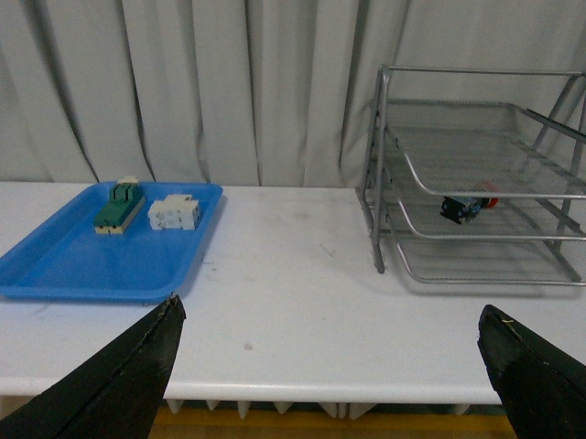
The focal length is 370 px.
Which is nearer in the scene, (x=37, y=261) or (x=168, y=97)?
(x=37, y=261)

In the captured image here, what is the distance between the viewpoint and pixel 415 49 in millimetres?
614

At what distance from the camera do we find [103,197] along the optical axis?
27.98 inches

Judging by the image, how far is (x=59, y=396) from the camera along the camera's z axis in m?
0.06

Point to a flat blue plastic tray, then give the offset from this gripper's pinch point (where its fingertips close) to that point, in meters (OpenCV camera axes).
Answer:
(65, 265), offset (-0.349, 0.040, 0.440)

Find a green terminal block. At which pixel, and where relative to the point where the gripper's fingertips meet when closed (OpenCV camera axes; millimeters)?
[118,206], offset (-314, -54, 535)

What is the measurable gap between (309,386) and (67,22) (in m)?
0.68

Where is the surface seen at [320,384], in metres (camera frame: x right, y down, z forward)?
(0.028, 0.166, 0.378)

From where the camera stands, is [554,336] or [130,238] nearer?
[554,336]

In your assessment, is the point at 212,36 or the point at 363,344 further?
the point at 212,36

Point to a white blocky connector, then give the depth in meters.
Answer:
(175, 211), 0.614 meters

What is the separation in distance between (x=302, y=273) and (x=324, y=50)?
37.1cm

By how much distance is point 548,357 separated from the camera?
0.252ft

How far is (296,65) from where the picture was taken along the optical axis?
0.64 m

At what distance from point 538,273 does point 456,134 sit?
289 millimetres

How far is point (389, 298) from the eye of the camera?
491 mm

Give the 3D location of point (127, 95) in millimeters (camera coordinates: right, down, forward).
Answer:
(-303, -237, 666)

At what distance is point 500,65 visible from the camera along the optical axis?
629 millimetres

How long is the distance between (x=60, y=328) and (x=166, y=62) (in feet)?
1.49

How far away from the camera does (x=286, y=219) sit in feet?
2.18
